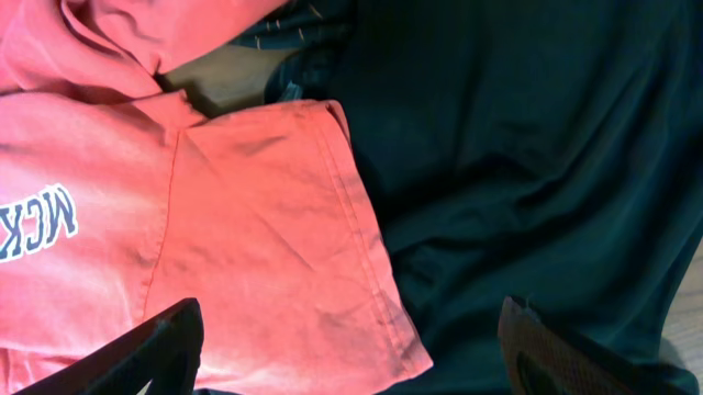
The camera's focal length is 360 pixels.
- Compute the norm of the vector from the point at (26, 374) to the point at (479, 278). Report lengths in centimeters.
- about 37.1 centimeters
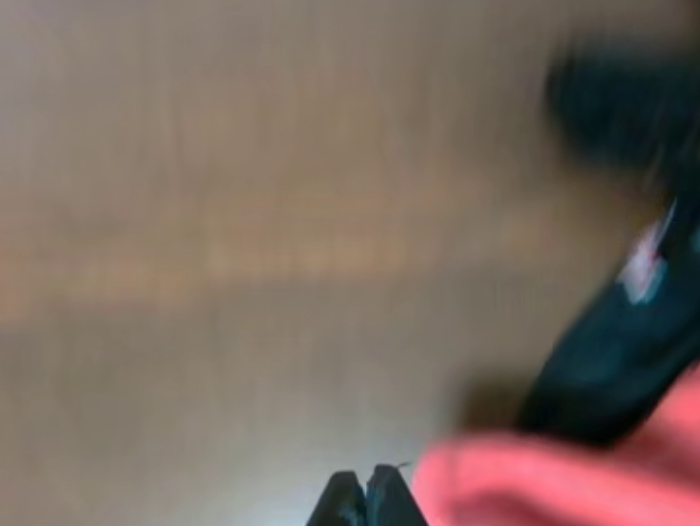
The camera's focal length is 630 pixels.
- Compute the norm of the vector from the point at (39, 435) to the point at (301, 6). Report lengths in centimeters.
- about 27.7 centimeters
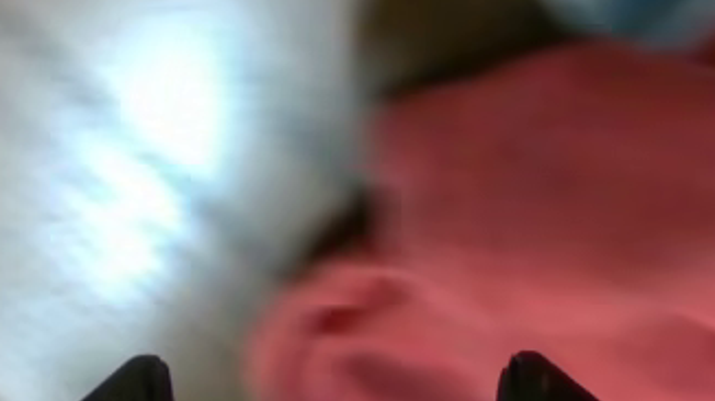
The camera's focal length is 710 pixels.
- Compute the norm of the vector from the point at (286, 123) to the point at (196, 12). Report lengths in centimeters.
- about 3.2 centimeters
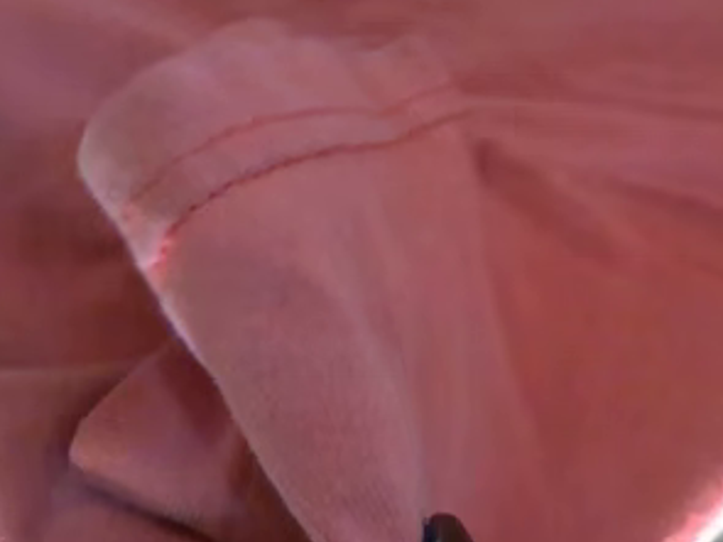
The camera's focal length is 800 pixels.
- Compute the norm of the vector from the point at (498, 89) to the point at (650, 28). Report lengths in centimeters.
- about 5.1 centimeters
